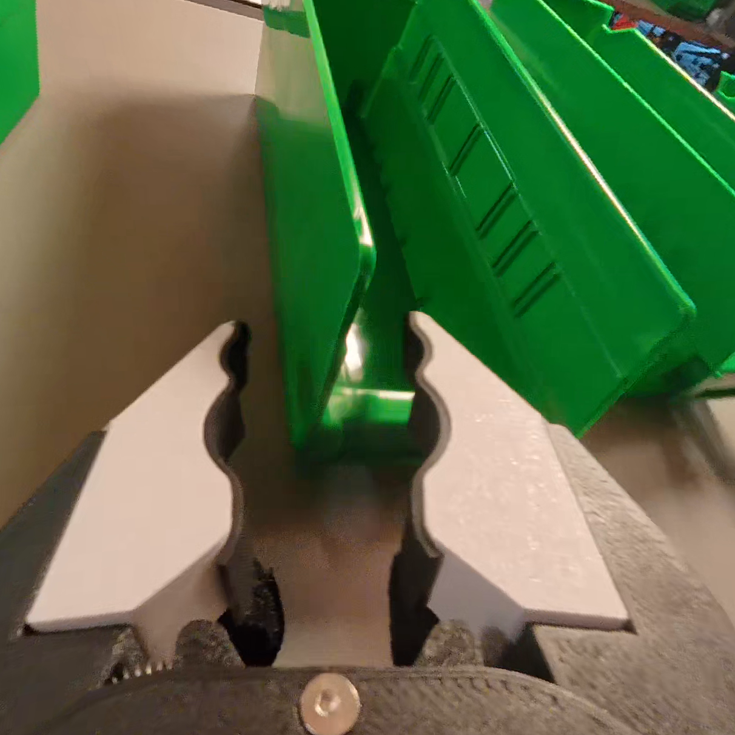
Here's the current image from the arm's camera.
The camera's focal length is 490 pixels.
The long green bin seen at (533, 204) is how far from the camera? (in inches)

Its depth is about 8 inches.

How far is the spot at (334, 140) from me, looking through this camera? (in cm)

I'd say 13 centimeters.

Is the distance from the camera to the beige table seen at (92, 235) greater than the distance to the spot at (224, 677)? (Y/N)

Y

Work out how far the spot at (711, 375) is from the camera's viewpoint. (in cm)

The spot at (711, 375) sits about 23 centimeters away.

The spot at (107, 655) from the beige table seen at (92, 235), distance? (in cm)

That's roughly 20 centimeters.

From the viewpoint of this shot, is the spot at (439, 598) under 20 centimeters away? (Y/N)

Y

